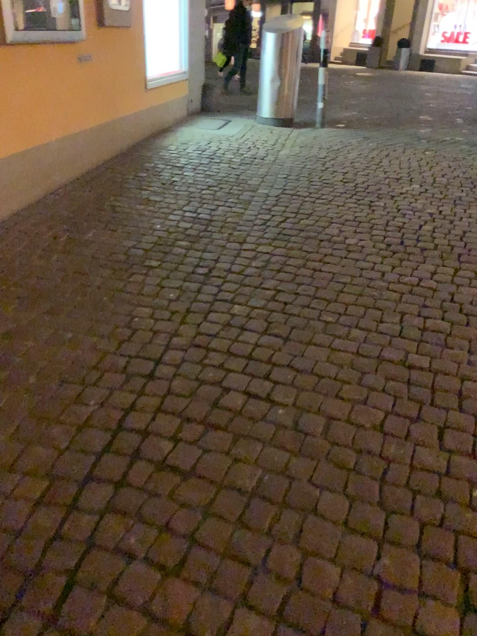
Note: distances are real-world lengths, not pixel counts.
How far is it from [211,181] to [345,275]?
2.01 metres

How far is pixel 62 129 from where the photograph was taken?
3.99 metres

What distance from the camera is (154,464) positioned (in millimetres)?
1691

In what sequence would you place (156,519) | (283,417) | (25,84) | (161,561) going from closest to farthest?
1. (161,561)
2. (156,519)
3. (283,417)
4. (25,84)

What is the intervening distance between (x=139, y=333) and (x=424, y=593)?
153 centimetres

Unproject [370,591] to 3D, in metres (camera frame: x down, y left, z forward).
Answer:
(0.70, -0.33, 1.31)

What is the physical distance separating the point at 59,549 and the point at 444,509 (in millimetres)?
1093

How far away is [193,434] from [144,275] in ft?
4.23

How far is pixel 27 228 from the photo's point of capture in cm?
338

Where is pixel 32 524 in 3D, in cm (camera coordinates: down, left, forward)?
(60, 58, 149)

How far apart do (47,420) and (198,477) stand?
23.9 inches

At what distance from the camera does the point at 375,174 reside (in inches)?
191

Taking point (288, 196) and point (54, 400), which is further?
point (288, 196)

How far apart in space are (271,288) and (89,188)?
204cm

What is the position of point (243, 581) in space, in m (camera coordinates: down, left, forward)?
(0.69, -0.02, 1.34)

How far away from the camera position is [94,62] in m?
4.36

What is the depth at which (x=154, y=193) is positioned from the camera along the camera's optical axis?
13.5ft

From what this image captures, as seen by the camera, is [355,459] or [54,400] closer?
[355,459]

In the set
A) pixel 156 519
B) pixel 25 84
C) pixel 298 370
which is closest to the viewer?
pixel 156 519

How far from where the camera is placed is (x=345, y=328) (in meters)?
2.43

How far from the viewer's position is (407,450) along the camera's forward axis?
68.8 inches

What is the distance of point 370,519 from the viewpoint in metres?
1.50
